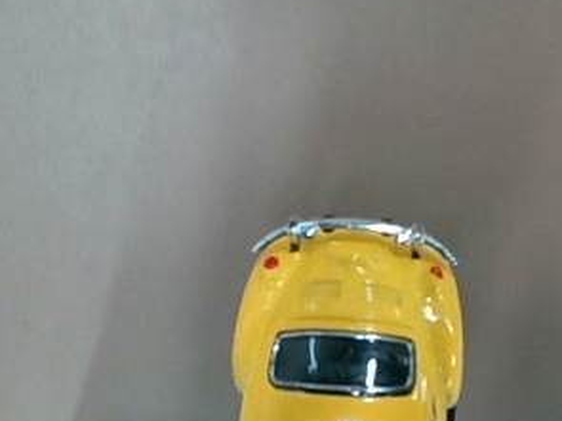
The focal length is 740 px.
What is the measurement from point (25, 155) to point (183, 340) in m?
0.100

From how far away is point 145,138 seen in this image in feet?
1.030

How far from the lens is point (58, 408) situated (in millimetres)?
335

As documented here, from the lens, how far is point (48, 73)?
1.009 feet

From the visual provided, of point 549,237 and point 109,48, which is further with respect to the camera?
point 549,237

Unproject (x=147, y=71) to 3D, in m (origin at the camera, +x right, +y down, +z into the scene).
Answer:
(-0.052, -0.056, 0.309)

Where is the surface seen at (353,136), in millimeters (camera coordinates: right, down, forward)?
(32, -32, 318)

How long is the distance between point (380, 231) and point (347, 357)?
3.1 centimetres

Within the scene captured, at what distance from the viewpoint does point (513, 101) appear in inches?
12.55

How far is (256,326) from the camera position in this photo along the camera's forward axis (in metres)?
0.151

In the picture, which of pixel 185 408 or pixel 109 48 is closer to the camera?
pixel 109 48

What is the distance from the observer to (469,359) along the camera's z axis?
34.1 centimetres

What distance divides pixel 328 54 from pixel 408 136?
0.161 ft

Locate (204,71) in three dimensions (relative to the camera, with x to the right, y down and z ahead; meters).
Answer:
(-0.030, -0.057, 0.310)

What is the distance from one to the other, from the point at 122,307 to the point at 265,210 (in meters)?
0.074

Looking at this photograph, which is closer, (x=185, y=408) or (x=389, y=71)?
(x=389, y=71)

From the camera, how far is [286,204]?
12.68 inches

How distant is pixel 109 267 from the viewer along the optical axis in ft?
1.063

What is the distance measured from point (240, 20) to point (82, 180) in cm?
9.2

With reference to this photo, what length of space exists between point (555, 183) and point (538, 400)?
0.356 ft

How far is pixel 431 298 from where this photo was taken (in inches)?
5.68
